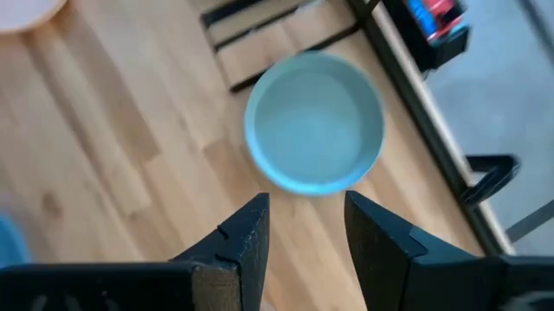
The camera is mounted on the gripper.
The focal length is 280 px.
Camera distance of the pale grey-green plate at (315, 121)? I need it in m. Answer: around 0.387 m
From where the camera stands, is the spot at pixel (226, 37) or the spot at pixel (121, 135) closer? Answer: the spot at pixel (226, 37)
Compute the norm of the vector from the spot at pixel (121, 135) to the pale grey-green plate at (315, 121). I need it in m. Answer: around 0.256 m
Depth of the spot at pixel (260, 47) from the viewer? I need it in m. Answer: around 0.385 m
